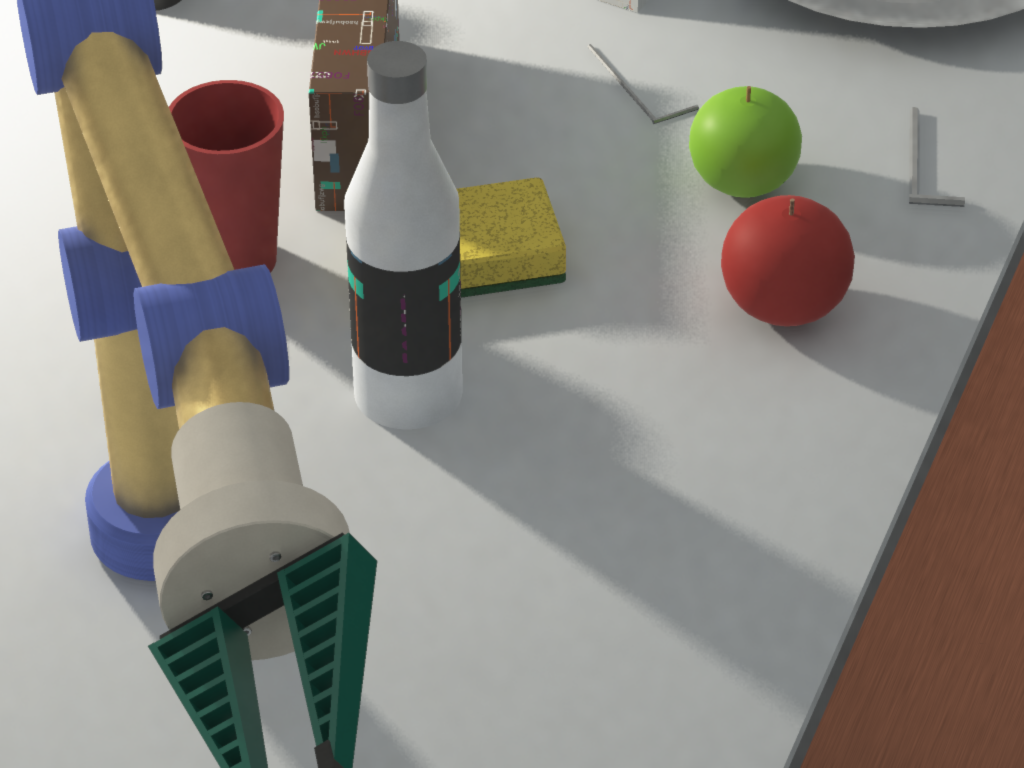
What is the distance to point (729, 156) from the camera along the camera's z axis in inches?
71.66

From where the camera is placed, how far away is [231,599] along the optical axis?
4.281 ft

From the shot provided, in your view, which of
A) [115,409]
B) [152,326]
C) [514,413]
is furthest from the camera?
[514,413]

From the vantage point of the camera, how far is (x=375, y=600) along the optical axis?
1.63 meters

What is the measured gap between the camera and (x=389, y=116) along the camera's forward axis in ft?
5.21

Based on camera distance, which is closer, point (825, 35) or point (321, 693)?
point (321, 693)

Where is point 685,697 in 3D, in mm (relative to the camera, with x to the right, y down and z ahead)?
(87, 157, 1578)

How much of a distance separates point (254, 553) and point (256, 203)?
0.50 metres

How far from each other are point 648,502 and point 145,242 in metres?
0.37

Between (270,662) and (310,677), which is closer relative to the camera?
(310,677)

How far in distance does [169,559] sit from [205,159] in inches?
18.77

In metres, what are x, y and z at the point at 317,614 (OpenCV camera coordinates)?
(-0.079, 0.094, 1.278)

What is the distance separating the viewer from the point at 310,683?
1.25 meters

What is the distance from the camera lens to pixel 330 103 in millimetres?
1795

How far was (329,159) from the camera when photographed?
5.983ft

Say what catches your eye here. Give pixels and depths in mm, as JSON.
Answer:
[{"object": "box", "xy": [343, 90], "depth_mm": 1791}, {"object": "cup", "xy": [236, 162], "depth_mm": 1729}]

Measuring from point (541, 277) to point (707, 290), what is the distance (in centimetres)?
9.5

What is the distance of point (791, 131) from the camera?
5.999 feet
